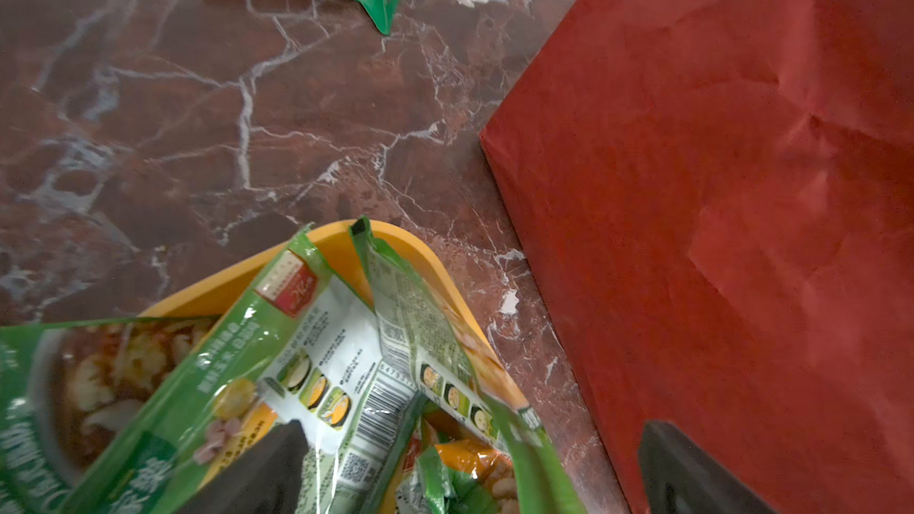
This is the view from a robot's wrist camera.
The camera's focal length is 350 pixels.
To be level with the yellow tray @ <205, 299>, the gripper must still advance 6.8 centimeters.
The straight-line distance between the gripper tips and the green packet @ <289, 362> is 10.8 centimeters.
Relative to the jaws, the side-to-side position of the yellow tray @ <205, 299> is 11.9 centimeters left.
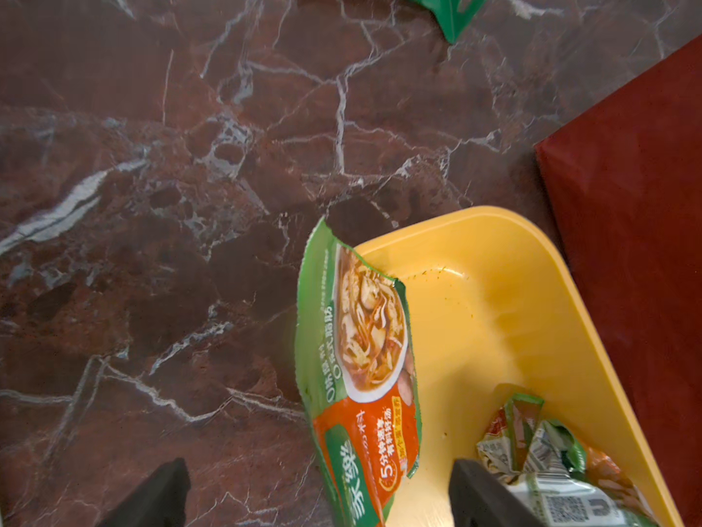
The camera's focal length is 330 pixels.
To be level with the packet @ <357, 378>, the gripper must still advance 6.1 centimeters.
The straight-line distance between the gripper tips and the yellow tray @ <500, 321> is 19.7 centimeters.
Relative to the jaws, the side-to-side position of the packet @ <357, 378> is 1.9 centimeters right.
